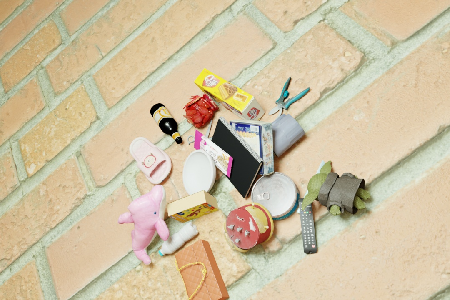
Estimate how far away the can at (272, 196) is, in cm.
107.4
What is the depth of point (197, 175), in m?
1.170
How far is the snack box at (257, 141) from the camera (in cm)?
110.3
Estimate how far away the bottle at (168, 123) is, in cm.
133.2
